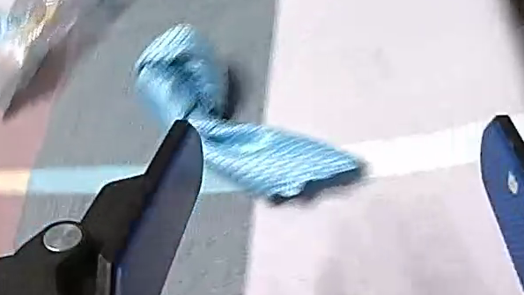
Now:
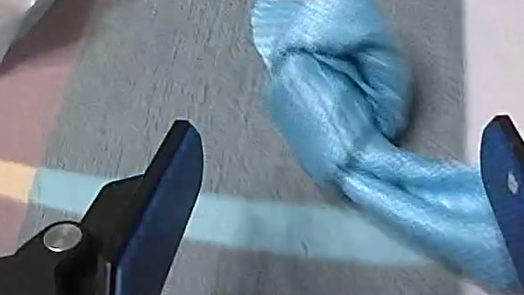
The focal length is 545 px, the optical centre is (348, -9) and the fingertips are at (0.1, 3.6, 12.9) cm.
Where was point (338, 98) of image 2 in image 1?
[170, 89]
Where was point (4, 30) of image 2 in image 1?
[7, 85]
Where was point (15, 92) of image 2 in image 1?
[18, 126]
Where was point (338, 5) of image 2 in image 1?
[175, 34]
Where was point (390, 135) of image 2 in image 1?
[209, 111]
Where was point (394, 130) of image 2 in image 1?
[212, 108]
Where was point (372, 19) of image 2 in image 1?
[194, 40]
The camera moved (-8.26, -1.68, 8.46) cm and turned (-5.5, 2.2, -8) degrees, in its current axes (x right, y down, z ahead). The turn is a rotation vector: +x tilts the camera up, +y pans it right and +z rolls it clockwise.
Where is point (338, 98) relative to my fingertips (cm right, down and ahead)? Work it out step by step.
In image 1: (170, 89)
Lens distortion: too large to triangulate
Depth by eye ≈ 13.0 cm
Right of the camera = (x - centre x) * depth / focal length = (338 - 348) * 13.0 / 545 = -0.2 cm
Down from the camera = (y - centre y) * depth / focal length = (98 - (-9)) * 13.0 / 545 = 2.6 cm
Offset = (right, down, depth) - fingertips = (-0.2, 2.6, 13.0) - (0.1, 3.6, 12.9) = (-0.3, -1.0, 0.1) cm
Would the fingertips close on that exact spot? yes
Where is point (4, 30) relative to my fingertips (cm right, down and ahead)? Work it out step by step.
In image 1: (7, 85)
Lens distortion: too large to triangulate
Depth by eye ≈ 19.8 cm
Right of the camera ≈ -14.7 cm
Down from the camera ≈ 1.7 cm
Offset = (right, down, depth) - fingertips = (-14.7, 1.7, 19.8) - (0.1, 3.6, 12.9) = (-14.8, -1.9, 6.9) cm
Would the fingertips close on that exact spot? no
